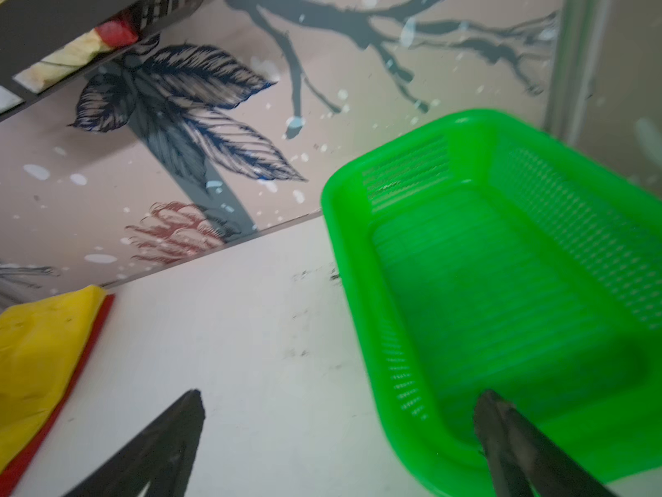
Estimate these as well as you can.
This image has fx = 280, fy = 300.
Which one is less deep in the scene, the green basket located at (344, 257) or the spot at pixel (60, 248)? The green basket located at (344, 257), by the look of it.
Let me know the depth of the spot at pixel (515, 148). Roughly 33.2 cm.
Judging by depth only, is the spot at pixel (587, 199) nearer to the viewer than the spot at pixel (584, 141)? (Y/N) Y
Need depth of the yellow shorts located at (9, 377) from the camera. The camera is 49.6 cm from the yellow shorts located at (9, 377).
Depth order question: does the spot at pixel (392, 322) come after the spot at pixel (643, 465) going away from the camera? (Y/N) Y
